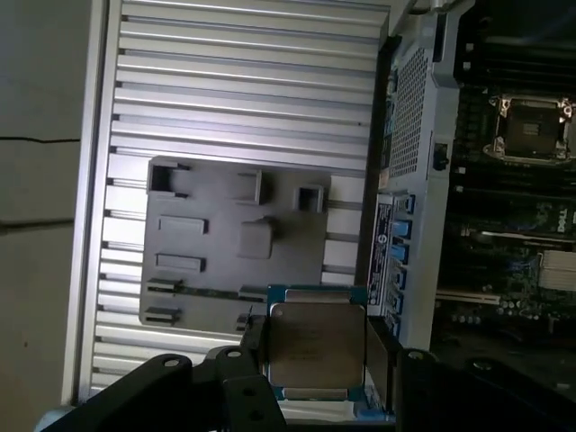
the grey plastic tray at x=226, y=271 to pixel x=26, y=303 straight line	1.280 m
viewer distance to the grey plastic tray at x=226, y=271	0.432 m
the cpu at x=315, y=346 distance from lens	0.158 m
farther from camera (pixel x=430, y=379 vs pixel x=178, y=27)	pixel x=178, y=27
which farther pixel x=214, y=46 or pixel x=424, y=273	pixel x=214, y=46
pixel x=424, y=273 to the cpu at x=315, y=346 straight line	0.137 m
